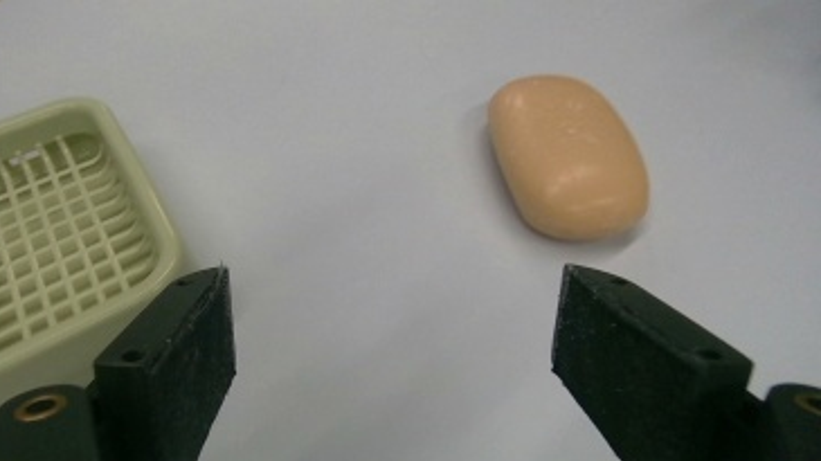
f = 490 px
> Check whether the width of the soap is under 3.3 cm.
No.
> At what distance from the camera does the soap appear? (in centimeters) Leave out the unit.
19.3
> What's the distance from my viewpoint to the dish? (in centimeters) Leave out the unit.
18.6
